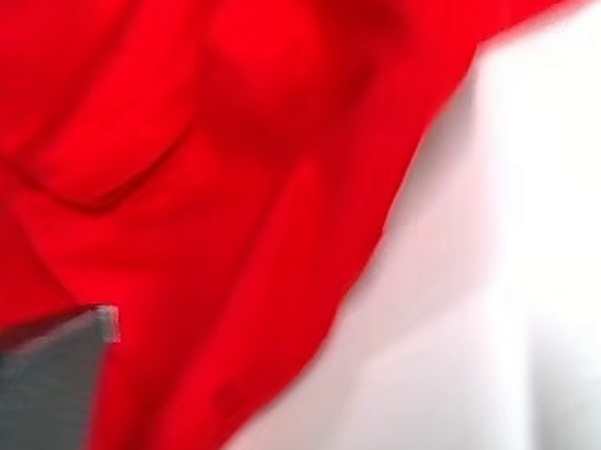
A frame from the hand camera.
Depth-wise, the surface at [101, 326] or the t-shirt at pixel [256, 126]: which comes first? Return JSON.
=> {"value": "surface at [101, 326]"}
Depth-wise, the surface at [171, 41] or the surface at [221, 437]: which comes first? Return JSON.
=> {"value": "surface at [221, 437]"}
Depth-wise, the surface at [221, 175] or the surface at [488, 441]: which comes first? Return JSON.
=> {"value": "surface at [488, 441]"}
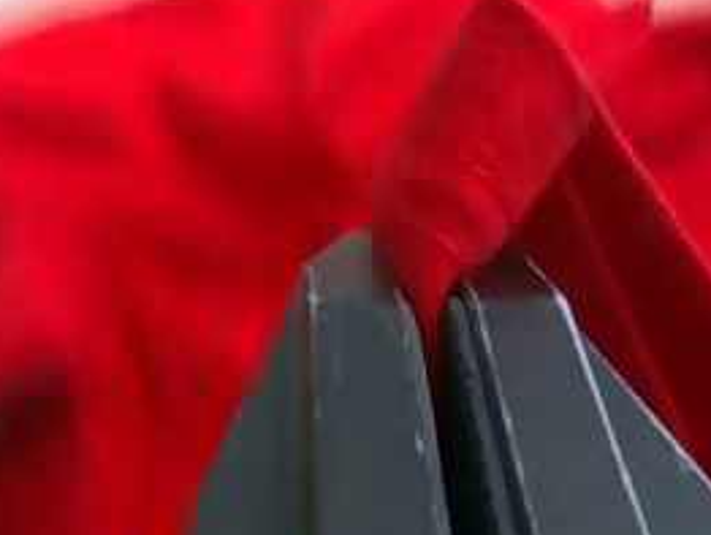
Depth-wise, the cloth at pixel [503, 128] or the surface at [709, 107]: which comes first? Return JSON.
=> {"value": "cloth at pixel [503, 128]"}
